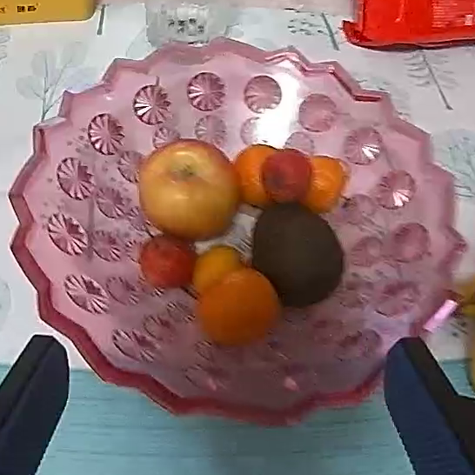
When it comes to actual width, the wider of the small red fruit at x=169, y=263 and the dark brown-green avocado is the dark brown-green avocado.
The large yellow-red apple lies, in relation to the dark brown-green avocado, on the left side of it in the image.
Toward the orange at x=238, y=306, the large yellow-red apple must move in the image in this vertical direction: down.
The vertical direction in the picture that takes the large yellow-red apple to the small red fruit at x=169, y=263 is down.
